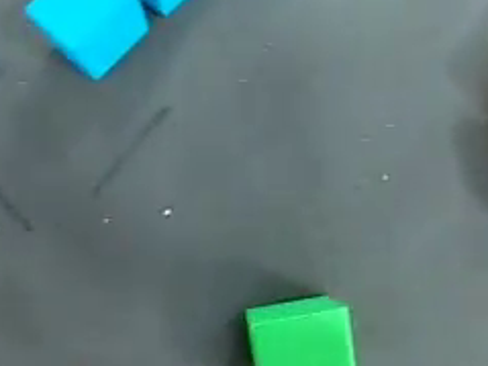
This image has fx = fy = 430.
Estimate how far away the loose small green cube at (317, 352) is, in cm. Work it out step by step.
True size ≈ 3.0 cm
Opposite edges: (252, 365), (354, 346)
Size in the image = √((354 − 252)² + (365 − 346)²) = 104 px
Depth = focal length × true size / size in the image = 430 × 3.0 / 104 = 12.4 cm
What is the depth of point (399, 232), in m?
0.16
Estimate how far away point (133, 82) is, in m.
0.15
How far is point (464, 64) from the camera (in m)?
0.17
